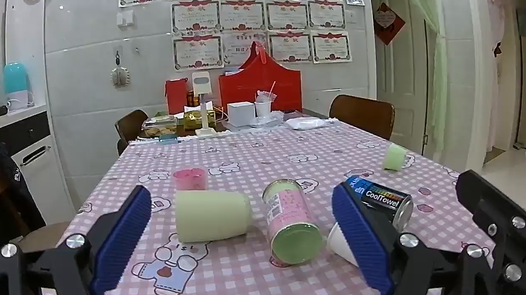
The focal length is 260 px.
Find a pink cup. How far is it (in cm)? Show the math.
Pixel: (190, 178)
Edges: (173, 179), (206, 179)
Apparent size = 206 - 173 = 33 px
Actual size ≈ 5.9 cm
Distance from the camera = focal length · actual size / apparent size = 260 · 5.9 / 33 = 46.5 cm
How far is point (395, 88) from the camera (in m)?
2.217
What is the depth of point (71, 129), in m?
1.342
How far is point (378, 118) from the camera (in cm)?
94.9
